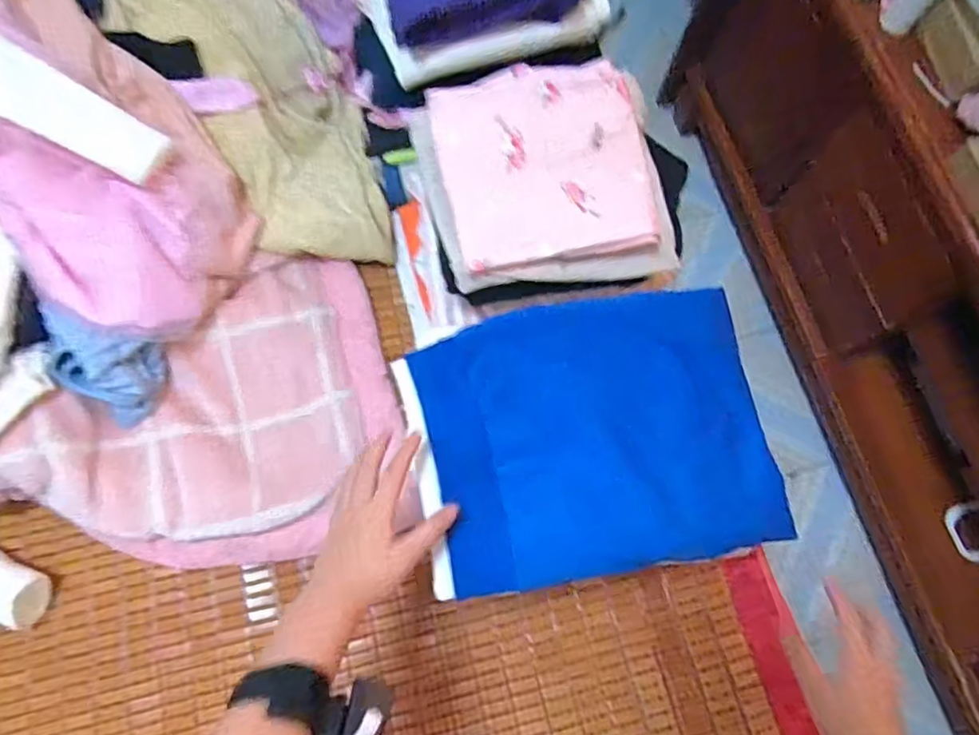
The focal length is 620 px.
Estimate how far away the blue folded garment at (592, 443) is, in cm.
57.6
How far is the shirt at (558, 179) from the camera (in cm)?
61.5
